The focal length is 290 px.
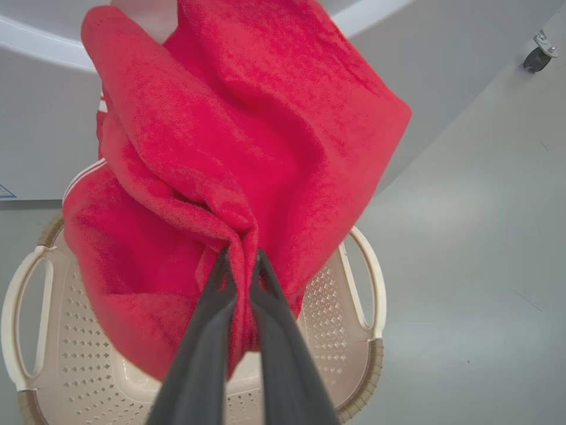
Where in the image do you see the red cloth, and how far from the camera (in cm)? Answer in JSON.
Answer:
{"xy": [236, 129], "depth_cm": 13.3}

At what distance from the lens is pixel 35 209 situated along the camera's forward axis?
348 mm

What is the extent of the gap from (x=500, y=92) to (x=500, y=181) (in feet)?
0.91

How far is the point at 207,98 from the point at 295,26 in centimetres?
6.1

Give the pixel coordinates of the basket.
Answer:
[18, 296]

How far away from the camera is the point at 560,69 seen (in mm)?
841

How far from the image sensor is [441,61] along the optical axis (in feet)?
0.83

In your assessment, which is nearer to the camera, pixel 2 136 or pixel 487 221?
pixel 2 136

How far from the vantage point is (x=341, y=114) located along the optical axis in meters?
0.14

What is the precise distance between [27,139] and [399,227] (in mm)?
483

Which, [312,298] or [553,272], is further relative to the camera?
[553,272]

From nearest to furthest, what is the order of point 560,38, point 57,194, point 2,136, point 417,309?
point 2,136 → point 57,194 → point 417,309 → point 560,38

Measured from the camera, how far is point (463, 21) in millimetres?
223

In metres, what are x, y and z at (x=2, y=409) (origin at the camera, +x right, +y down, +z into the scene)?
(-0.288, 0.204, 0.246)

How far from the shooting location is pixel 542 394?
0.40 meters

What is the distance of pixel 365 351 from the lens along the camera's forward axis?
0.722 feet

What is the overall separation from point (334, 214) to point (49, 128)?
10.43 inches

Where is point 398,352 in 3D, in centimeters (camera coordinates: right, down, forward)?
(14.7, 18.0, 37.7)

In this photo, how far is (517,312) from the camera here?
44.6cm
